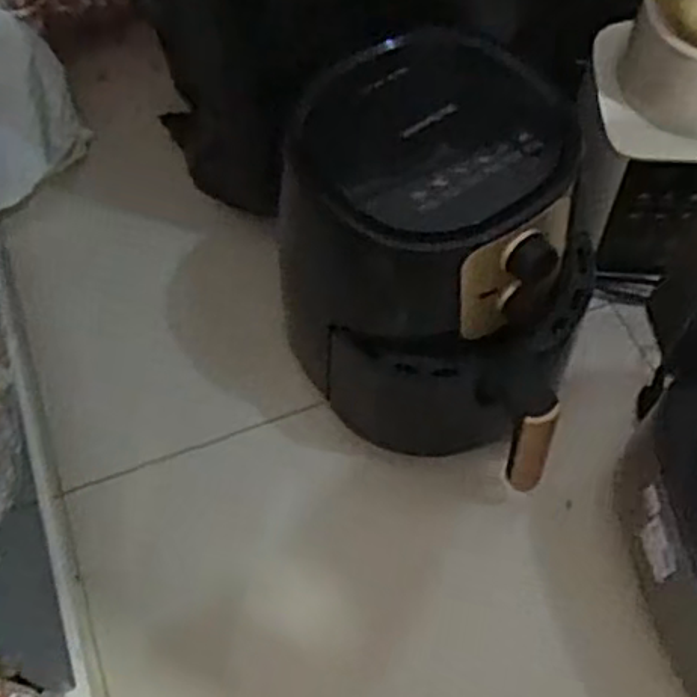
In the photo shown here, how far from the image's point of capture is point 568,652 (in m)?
0.803

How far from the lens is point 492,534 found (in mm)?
842

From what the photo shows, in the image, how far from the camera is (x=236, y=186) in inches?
37.66

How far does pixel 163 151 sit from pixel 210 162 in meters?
0.163

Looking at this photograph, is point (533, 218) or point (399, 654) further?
point (399, 654)

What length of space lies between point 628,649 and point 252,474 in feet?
1.243

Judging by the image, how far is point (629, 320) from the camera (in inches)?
36.31

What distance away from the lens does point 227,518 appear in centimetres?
84.6

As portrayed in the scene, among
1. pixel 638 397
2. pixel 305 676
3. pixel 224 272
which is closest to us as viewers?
pixel 305 676

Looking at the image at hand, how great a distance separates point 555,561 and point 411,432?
0.604 ft

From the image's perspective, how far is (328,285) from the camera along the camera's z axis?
29.89 inches

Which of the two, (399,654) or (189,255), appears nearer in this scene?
(399,654)

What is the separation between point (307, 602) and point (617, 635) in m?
0.282

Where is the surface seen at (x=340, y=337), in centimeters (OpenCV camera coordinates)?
(-0.7, -0.9, 73.0)

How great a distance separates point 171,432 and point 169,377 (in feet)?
0.187

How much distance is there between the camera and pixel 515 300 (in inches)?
27.38

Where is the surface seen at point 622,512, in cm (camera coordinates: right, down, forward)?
(25.7, 15.4, 84.0)

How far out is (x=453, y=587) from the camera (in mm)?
827

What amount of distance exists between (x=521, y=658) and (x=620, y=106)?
1.693 feet

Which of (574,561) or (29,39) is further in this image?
(29,39)

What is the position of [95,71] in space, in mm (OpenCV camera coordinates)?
(-331, -363, 1142)

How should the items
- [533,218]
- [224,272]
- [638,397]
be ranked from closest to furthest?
1. [533,218]
2. [638,397]
3. [224,272]

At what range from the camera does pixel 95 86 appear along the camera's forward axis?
1126mm
